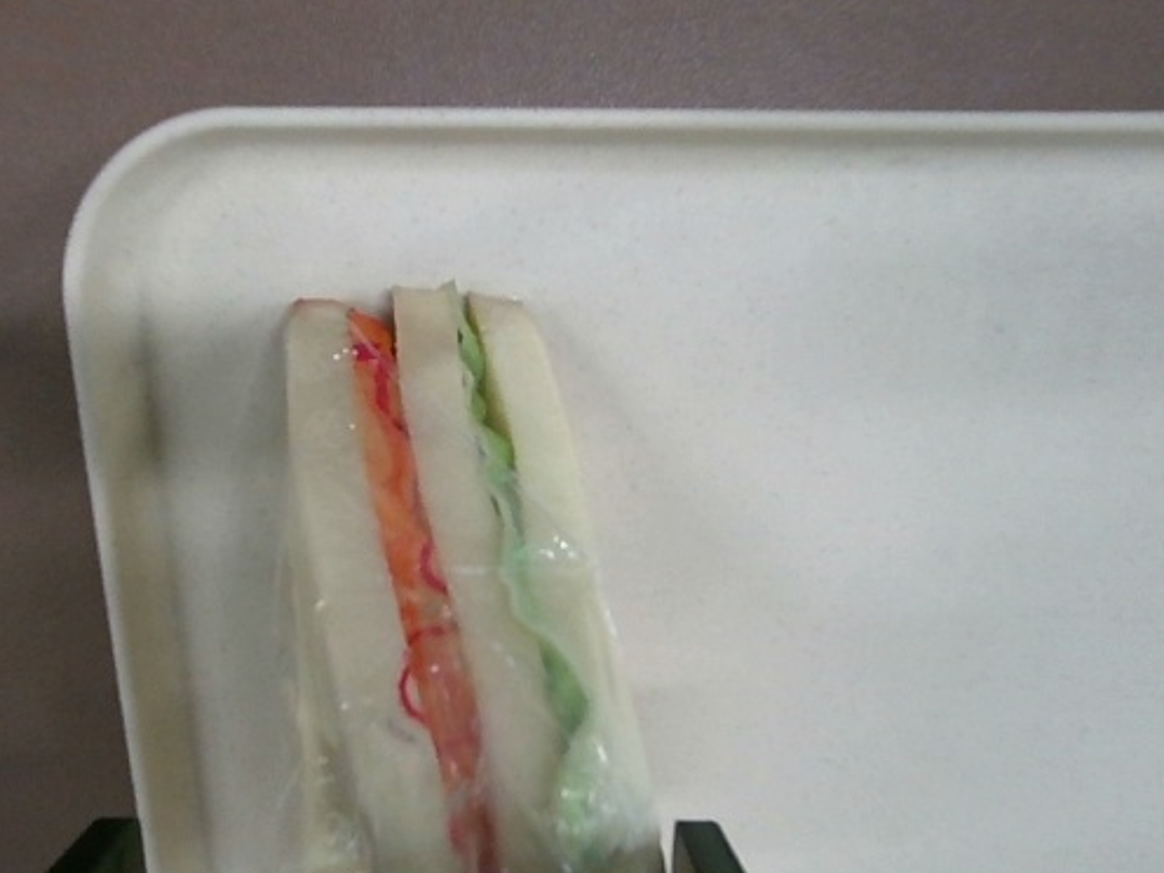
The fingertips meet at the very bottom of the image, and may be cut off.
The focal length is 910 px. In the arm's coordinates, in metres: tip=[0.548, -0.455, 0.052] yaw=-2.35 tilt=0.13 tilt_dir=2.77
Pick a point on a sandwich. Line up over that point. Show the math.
Sandwich: pixel (456, 719)
Where the gripper would land: (415, 833)
Offset right in the image ≈ 0.007 m
Offset up in the image ≈ 0.033 m
Image right, in the arm's axes = (cos(yaw), sin(yaw)) = (cos(-2.35), sin(-2.35)) = (-0.703, -0.711)
Image up, in the arm's axes = (-sin(yaw), cos(yaw)) = (0.711, -0.703)
Move = offset right × image right + offset up × image up = 0.007 × (-0.703, -0.711) + 0.033 × (0.711, -0.703) = (0.019, -0.028) m
New position = tip + move = (0.548, -0.455) + (0.019, -0.028) = (0.567, -0.483) m
Distance to move = √(0.019² + (-0.028)²) = 0.034 m
Already lined up (within 0.02 m)? 0.034 ≥ 0.02, so no
